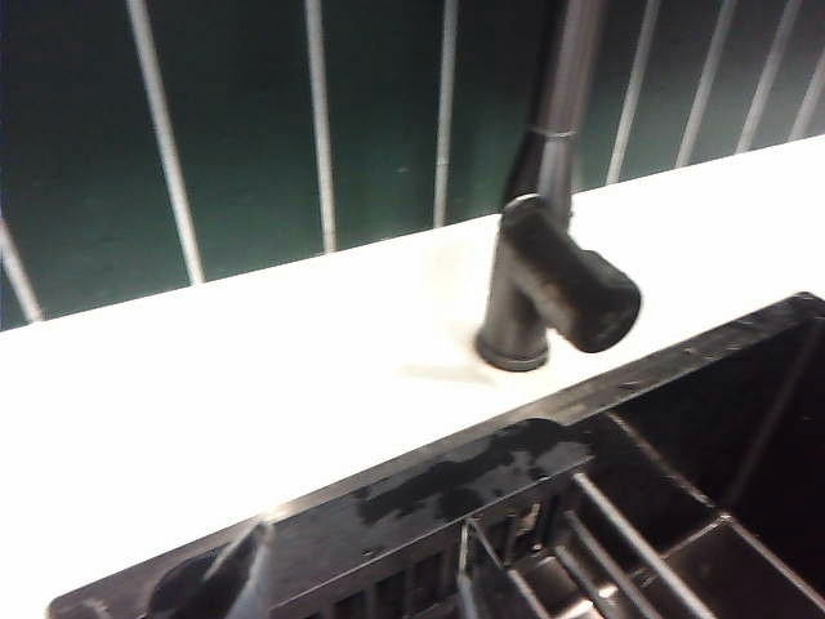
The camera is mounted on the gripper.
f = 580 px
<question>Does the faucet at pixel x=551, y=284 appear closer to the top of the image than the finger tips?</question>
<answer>Yes.</answer>
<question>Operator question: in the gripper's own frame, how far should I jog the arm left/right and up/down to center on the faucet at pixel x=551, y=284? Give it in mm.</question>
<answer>The alignment correction needed for the faucet at pixel x=551, y=284 in the gripper frame is 70 mm to the right and 48 mm down.</answer>
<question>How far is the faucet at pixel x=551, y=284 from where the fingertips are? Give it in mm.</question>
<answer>Straight-line range from the fingertips to the faucet at pixel x=551, y=284: 212 mm.</answer>
